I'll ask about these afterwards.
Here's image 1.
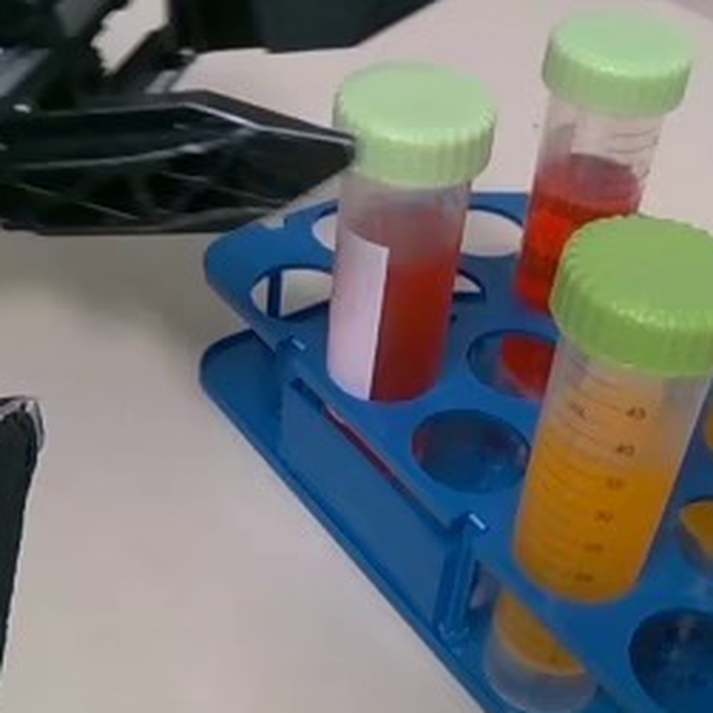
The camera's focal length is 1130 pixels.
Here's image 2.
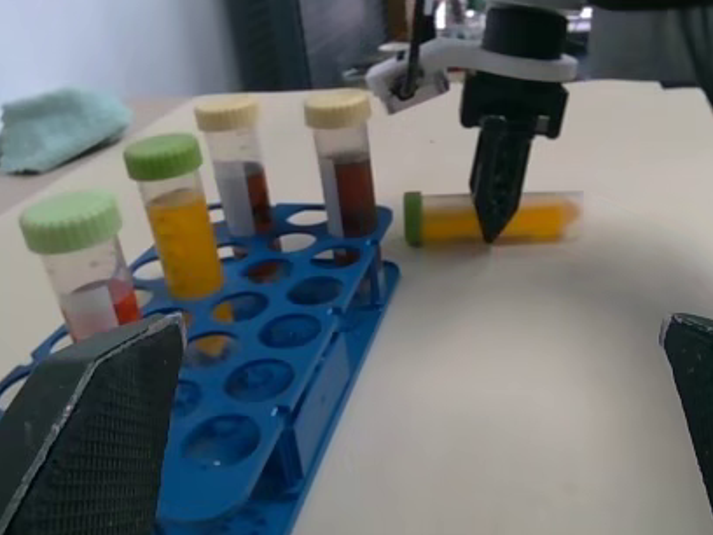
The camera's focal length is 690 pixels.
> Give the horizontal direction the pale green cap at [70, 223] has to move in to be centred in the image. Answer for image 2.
right
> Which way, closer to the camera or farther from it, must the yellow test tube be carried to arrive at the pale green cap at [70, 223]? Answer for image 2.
closer
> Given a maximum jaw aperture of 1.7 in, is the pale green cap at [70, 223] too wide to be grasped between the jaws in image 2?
no
